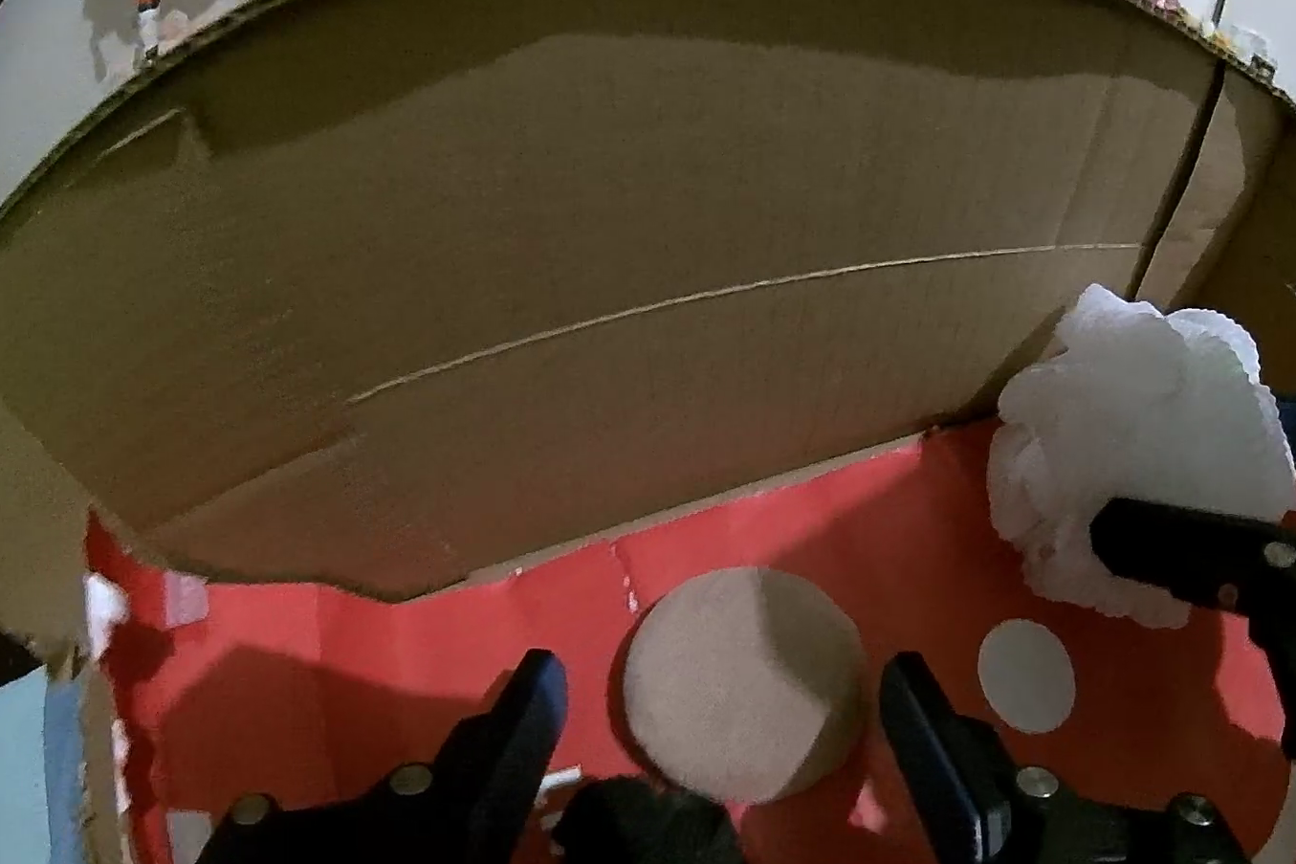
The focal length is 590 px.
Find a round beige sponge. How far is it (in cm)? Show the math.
Location: (743, 671)
Endpoints: (624, 685), (862, 685)
Apparent span = 862 - 624 = 238 px
Physical span ≈ 5.3 cm
Depth = focal length · physical span / apparent span = 590 · 5.3 / 238 = 13.1 cm
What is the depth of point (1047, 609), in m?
0.143
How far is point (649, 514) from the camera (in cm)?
15.4
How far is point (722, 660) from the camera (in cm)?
12.7
